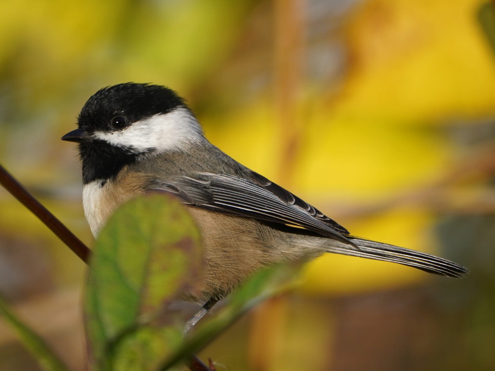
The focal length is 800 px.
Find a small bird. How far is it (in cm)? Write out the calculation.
Pixel: (210, 189)
Edge pixels: (79, 124), (459, 275)
Span in pixels = √((459 - 79)² + (275 - 124)²) = 409 px
Real span ≈ 12.0 cm
Distance from the camera = focal length · real span / span in pixels = 800 · 12.0 / 409 = 23.5 cm
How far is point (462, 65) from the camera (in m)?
0.231
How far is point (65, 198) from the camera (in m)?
0.251
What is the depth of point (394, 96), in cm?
23.4
